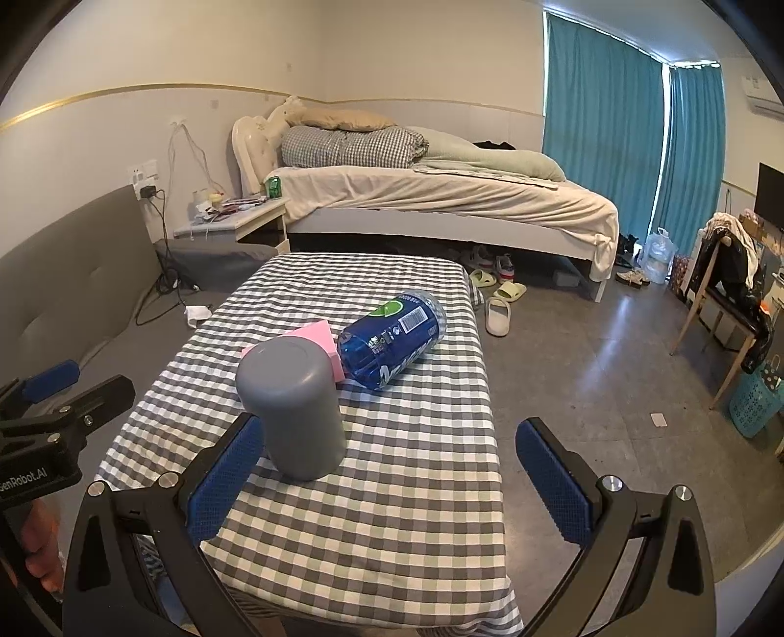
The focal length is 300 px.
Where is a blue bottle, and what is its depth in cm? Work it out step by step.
Pixel: (392, 338)
Opposite edges: (368, 313), (410, 362)
Size in pixels = sqrt((410 - 368)**2 + (362 - 313)**2) = 65 px
Real size ~ 6.5 cm
Distance from the camera = focal length * real size / size in pixels = 300 * 6.5 / 65 = 30.0 cm
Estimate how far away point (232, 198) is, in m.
1.45
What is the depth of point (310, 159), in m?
1.52
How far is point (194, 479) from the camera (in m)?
0.06
